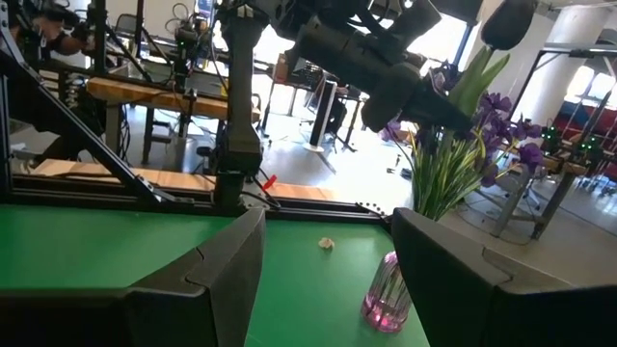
Input: Compute the up-down displacement of the pink vase from the gripper's pointing axis in the gripper's own frame. Report lengths in cm.
Output: Down by 26.8 cm
Input: how far is the pink vase in front of gripper along the direction its pointing
Report lengths in cm.
Output: Around 24.4 cm
Input: The gripper needs to line up with the pink vase; what side-to-side move does that take, in cm?
Output: Right by 9.9 cm
